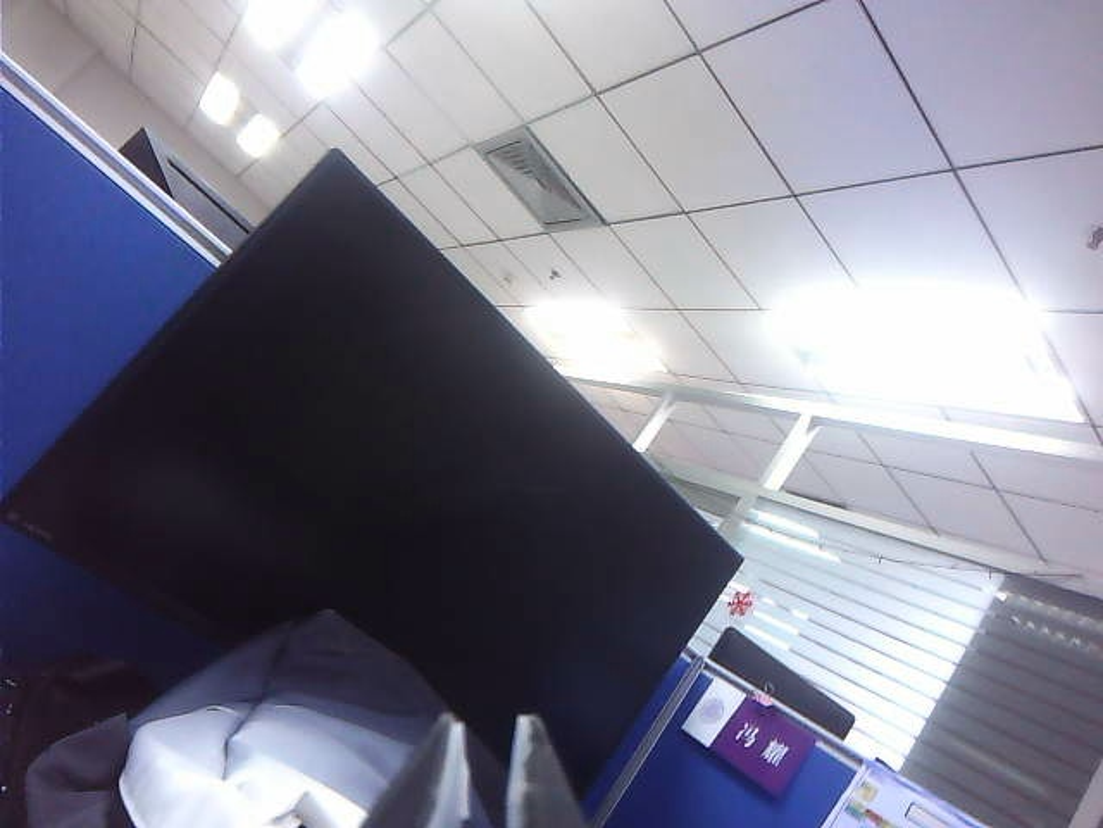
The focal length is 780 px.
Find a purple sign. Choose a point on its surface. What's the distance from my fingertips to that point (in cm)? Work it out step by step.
Where the fingertips would meet: pixel (489, 730), depth ≈ 9.5 cm
Purple sign: pixel (760, 740), depth ≈ 100.1 cm
Ahead = object depth - fingertip depth = 100.1 - 9.5 = 90.6 cm
Right of the fingertips ≈ 25.7 cm
Down from the fingertips ≈ 37.6 cm
Total distance = √(ahead² + right² + down²) = √(90.6² + 25.7² + 37.6²) = 101.4 cm
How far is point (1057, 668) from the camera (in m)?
2.716
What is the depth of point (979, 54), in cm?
217.3
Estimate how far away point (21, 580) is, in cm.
67.4
